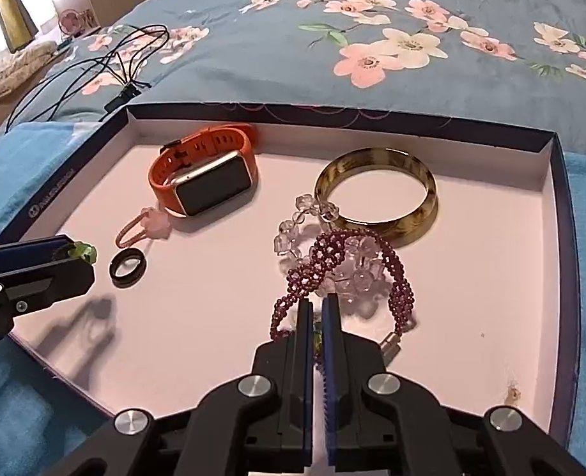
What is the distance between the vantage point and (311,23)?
1.599ft

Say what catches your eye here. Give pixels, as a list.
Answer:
- black ring (129, 268)

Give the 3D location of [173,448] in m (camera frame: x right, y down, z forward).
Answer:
(-0.025, 0.043, 0.069)

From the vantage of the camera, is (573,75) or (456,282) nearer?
(456,282)

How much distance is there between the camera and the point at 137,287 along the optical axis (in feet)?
0.64

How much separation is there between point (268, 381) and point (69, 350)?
0.15m

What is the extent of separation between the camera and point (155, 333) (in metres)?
0.17

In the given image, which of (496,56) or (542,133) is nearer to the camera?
(542,133)

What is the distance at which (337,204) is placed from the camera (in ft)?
0.66

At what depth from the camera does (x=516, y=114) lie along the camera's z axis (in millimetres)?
326

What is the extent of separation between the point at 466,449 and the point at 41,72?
7.926 ft

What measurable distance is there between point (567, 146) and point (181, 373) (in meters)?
0.36

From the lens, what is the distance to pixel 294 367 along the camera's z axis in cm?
9.0

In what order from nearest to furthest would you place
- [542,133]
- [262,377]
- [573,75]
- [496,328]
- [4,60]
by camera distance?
[262,377] → [496,328] → [542,133] → [573,75] → [4,60]

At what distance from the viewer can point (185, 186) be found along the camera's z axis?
0.20m

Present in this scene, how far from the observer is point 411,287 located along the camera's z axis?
162 mm

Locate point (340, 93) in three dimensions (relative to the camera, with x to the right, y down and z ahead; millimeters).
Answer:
(50, -154, 398)

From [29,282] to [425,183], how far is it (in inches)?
7.74
